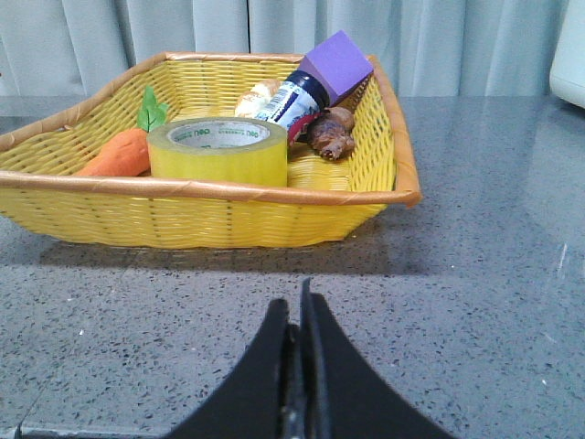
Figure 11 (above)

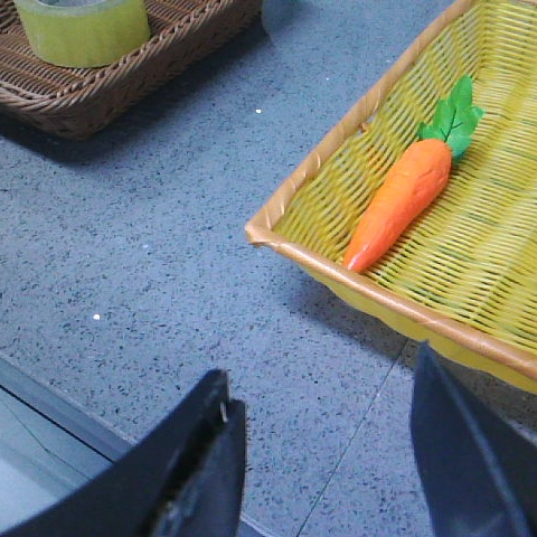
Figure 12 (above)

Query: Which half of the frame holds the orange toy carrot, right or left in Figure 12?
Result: right
